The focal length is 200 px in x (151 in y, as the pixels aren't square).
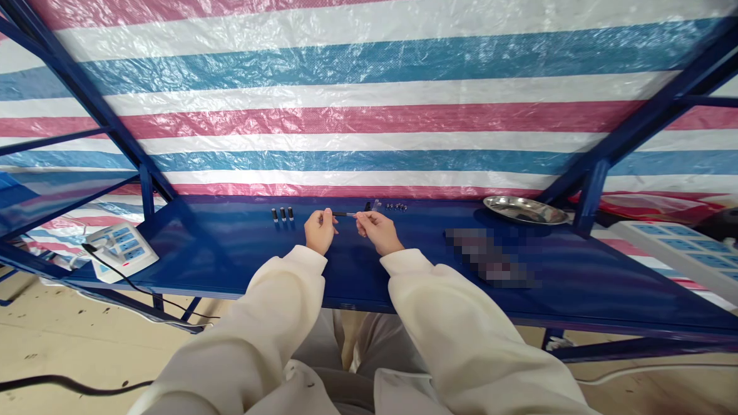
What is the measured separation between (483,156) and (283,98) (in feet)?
1.747

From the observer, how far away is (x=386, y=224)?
40.4cm

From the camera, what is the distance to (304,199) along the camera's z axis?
62.3 cm

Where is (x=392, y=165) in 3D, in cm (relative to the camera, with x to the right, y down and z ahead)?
(5.7, -15.5, 60.8)

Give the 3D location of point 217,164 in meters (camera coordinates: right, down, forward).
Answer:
(-0.439, -0.173, 0.486)

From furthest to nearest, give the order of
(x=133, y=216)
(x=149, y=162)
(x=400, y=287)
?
1. (x=133, y=216)
2. (x=149, y=162)
3. (x=400, y=287)

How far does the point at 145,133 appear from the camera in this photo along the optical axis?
36.4 centimetres

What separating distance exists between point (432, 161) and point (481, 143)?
10.7cm

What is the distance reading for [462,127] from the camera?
56.4 centimetres

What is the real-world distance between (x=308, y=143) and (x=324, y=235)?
13.11 inches

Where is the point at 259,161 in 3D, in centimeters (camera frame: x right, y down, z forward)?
(-30.7, -17.8, 51.0)

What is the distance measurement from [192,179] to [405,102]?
64.7 cm

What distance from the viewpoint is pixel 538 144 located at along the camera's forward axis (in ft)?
2.015

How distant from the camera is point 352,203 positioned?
2.137ft

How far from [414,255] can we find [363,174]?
33.0cm

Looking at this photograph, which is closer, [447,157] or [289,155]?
[289,155]

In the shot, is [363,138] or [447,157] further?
[447,157]

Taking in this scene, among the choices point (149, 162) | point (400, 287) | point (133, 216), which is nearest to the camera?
point (400, 287)

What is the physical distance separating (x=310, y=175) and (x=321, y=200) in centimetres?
11.7

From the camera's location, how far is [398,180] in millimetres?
629

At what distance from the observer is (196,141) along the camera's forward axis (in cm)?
42.7

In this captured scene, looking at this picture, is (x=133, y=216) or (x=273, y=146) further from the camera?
(x=133, y=216)

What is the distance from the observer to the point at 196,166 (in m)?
0.472
